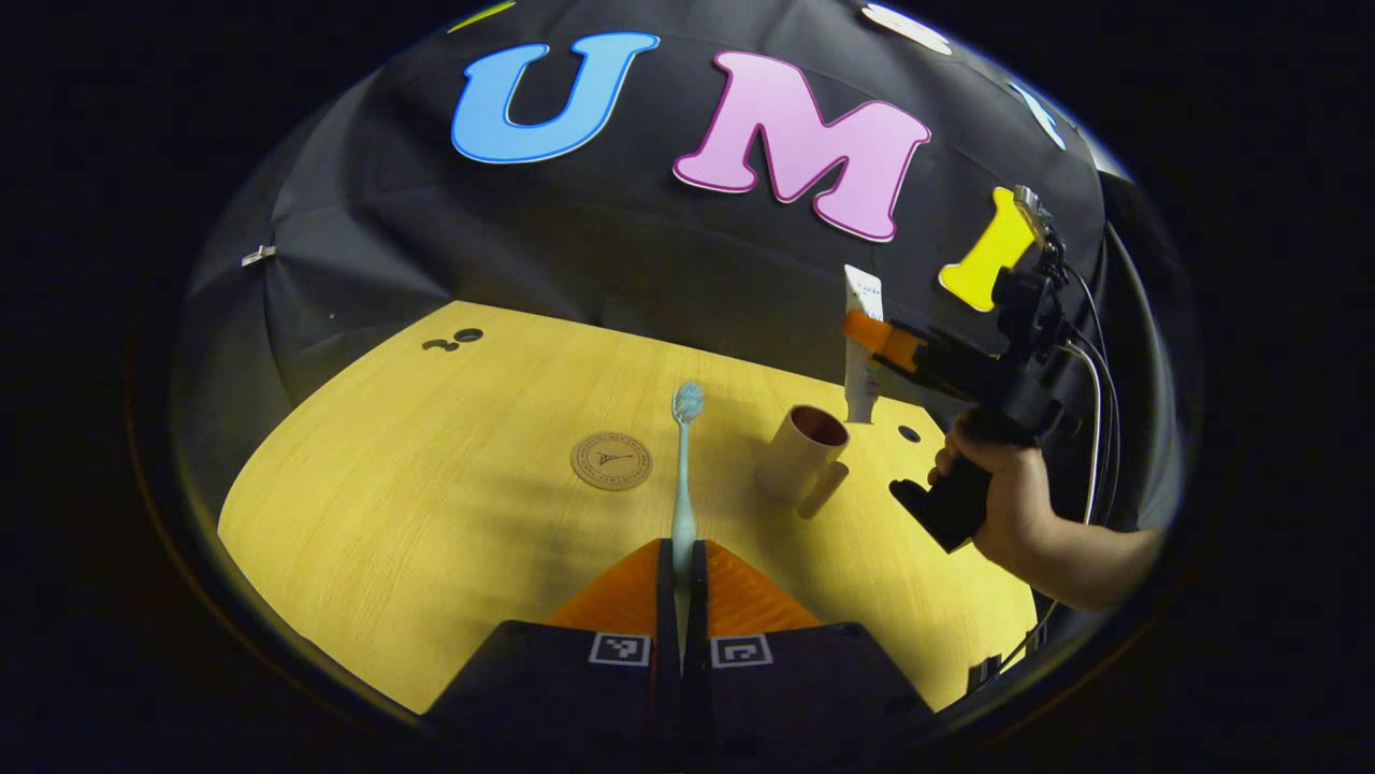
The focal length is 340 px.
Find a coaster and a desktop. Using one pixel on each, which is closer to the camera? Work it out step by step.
Coaster: at (611, 460), depth ≈ 36.4 cm
Desktop: at (430, 473), depth ≈ 27.2 cm
Comparison: 27.2 < 36.4
Answer: desktop
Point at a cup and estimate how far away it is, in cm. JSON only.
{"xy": [800, 457], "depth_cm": 33.5}
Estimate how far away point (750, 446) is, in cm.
44.2
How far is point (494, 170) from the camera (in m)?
0.362
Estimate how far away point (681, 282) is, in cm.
54.1
